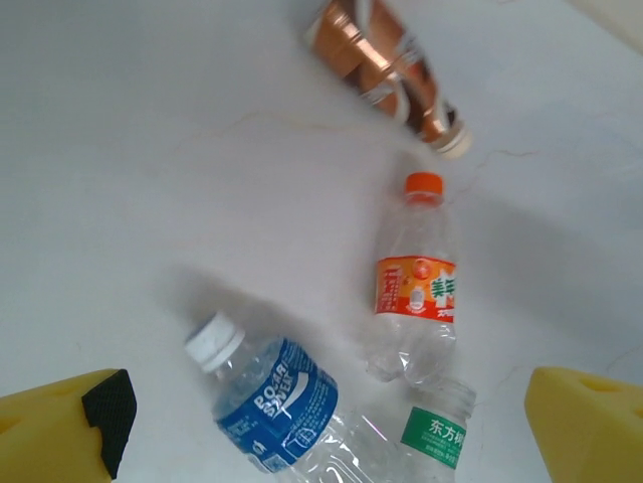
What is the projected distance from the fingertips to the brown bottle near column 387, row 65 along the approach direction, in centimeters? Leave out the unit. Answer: 24.2
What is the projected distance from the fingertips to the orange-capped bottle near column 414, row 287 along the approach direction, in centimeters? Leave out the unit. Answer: 15.8
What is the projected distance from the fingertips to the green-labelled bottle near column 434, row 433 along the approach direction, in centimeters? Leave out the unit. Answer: 11.8
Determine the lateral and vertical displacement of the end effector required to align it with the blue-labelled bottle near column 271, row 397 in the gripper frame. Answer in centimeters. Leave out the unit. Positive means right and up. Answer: [-2.9, -9.4]
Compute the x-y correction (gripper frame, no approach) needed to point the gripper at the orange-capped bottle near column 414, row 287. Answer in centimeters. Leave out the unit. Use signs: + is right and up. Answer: [5.9, -7.1]
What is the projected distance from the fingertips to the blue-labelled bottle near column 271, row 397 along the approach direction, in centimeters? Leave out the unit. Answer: 8.3
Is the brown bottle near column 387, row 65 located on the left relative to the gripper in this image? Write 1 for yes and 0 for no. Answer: 0
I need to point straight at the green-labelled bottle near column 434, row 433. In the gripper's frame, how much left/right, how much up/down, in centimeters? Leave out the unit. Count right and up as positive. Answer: [7.5, -16.5]
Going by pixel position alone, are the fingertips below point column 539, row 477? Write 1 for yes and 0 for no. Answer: 0
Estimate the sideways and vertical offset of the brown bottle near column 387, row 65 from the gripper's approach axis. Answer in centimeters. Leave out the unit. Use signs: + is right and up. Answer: [4.4, 6.3]
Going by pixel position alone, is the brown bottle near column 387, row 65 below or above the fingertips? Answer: above
